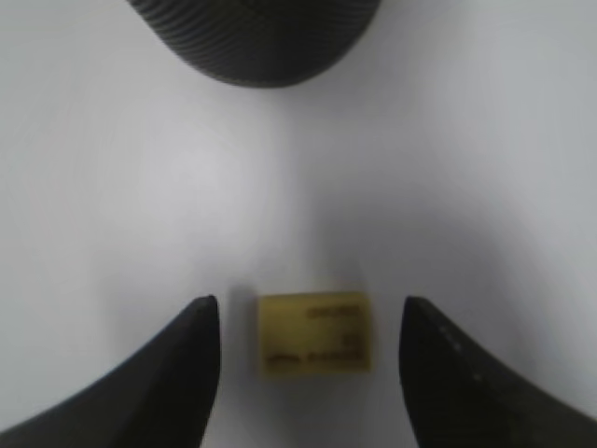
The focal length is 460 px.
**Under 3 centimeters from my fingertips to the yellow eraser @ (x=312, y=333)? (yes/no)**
Yes

